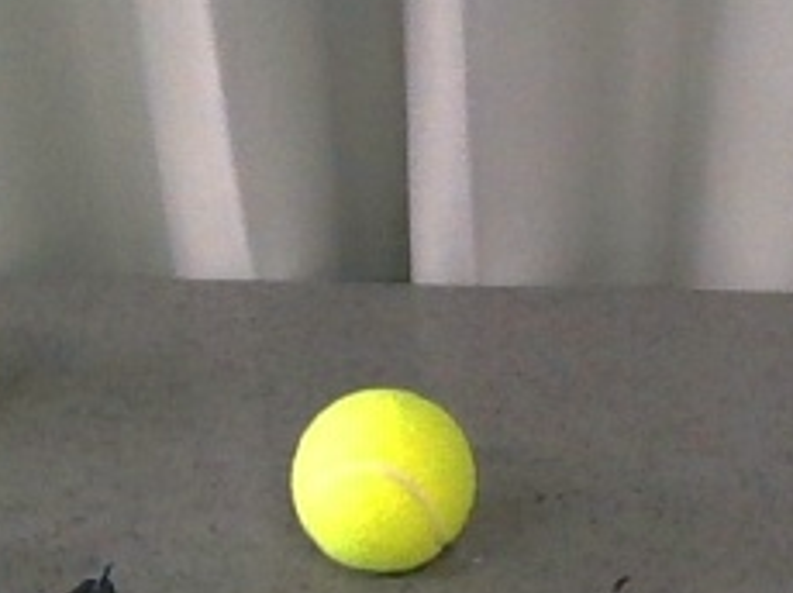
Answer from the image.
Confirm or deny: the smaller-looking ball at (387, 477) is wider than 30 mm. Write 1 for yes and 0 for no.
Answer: 1
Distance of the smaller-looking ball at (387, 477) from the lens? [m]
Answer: 0.490
